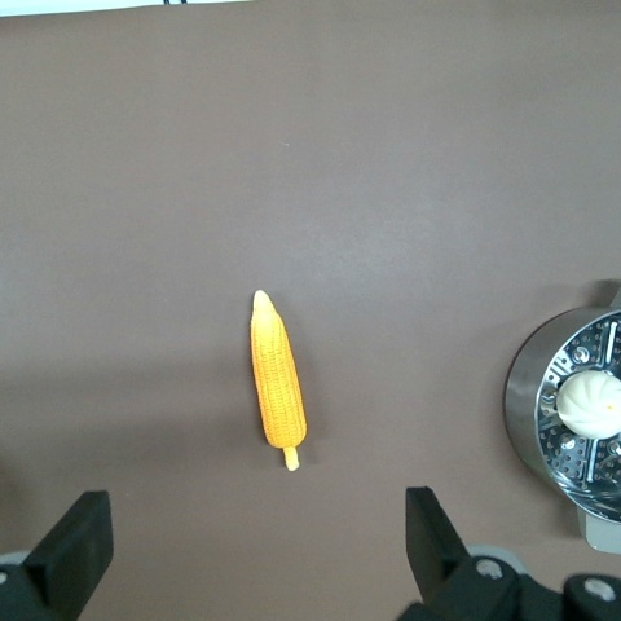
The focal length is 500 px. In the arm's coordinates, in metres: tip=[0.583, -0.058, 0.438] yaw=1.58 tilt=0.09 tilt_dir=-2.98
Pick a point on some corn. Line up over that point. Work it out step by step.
Corn: pixel (273, 368)
Where the gripper would land: (285, 358)
Error right in the image ≈ -0.013 m
Error up in the image ≈ -0.010 m
Image right, in the arm's axes = (cos(yaw), sin(yaw)) = (cos(1.58), sin(1.58)) = (-0.009, 1.000)
Image up, in the arm's axes = (-sin(yaw), cos(yaw)) = (-1.000, -0.009)
Move = error right · image right + error up · image up = -0.013 · (-0.009, 1.000) + (-0.010) · (-1.000, -0.009) = (0.010, -0.013) m
Goal = tip + move = (0.583, -0.058) + (0.010, -0.013) = (0.593, -0.071) m
Length of the move = √(0.010² + (-0.013)²) = 0.016 m
Lined up already (within 0.02 m)? 0.016 < 0.02, so yes
